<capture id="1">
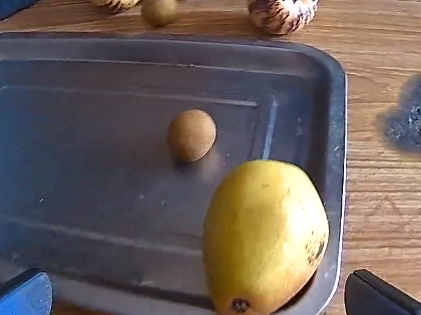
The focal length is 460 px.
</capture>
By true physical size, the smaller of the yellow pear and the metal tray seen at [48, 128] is the yellow pear.
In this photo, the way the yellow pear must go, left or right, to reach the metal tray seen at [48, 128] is left.
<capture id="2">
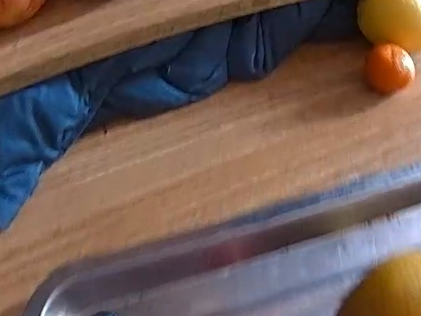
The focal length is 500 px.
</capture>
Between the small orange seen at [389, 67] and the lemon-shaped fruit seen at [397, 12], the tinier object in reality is the small orange.
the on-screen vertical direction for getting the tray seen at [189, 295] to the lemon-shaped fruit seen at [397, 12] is up
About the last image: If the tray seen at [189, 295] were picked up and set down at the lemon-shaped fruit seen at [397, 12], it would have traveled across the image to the right.
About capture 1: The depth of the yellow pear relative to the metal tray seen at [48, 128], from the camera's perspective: closer.
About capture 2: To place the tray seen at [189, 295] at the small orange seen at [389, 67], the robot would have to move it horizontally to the right in the image.
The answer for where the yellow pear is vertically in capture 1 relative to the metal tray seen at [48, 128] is down.
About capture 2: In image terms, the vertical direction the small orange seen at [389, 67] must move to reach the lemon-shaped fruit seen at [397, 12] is up.
